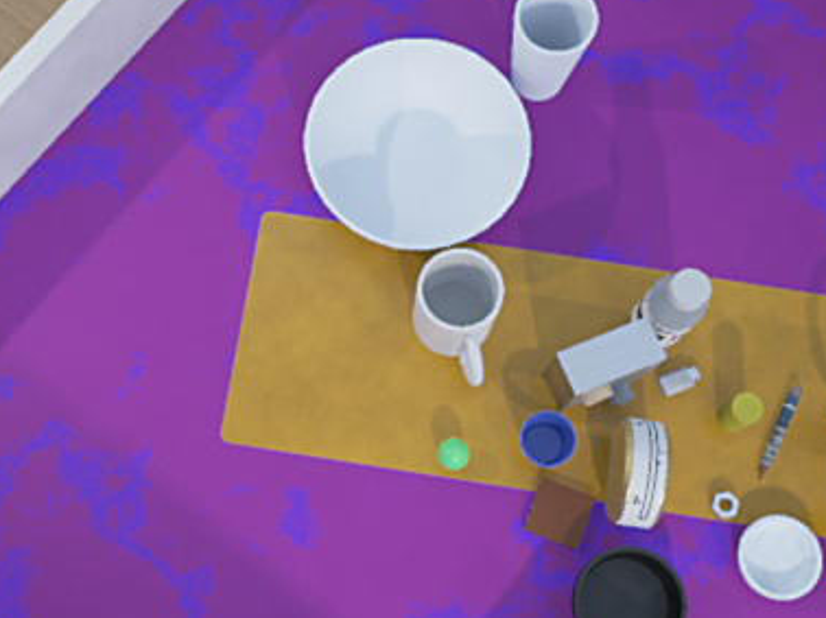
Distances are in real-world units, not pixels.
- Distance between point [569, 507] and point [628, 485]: 8.2cm
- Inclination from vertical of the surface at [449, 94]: 49 deg
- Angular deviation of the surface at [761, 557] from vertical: 90 deg
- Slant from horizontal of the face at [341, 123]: 45 deg
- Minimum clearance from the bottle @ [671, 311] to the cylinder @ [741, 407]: 6.6cm
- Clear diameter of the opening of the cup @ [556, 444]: 4.3cm
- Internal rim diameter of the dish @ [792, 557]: 5.9cm
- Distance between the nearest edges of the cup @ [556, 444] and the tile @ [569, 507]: 1.0cm
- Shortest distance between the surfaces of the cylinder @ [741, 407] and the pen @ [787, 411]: 2.2cm
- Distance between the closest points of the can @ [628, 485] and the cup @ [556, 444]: 3.3cm
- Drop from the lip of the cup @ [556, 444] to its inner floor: 3.0cm
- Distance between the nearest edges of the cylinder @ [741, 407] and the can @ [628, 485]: 5.9cm
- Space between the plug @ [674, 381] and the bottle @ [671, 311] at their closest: 2.1cm
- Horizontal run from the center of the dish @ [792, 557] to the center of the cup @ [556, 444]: 21.0cm
